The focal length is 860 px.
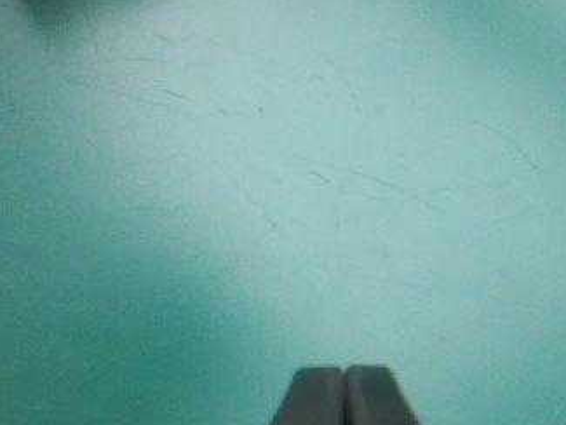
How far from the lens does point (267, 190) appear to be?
1.038ft

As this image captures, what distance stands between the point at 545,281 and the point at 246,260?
11.5 cm

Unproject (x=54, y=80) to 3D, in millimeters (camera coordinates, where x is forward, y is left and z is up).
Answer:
(310, 80, 47)

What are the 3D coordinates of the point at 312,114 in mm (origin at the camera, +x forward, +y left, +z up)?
(321, -11, 37)

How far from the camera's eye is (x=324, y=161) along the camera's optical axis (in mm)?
320

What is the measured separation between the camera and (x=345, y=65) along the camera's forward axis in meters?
0.324

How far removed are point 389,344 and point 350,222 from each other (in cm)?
4.7

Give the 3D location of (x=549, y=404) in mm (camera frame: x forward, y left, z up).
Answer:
(322, -101, -73)

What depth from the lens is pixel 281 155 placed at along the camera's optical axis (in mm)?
318

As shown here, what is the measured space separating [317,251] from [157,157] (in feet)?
0.220

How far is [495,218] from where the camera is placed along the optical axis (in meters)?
0.327

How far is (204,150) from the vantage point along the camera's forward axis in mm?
315

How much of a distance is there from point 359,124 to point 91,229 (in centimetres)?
10.5

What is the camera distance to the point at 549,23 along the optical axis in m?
0.336

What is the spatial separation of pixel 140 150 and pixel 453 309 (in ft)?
0.425

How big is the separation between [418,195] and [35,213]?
0.138m

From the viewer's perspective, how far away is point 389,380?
109mm

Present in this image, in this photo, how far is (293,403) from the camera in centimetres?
10.3
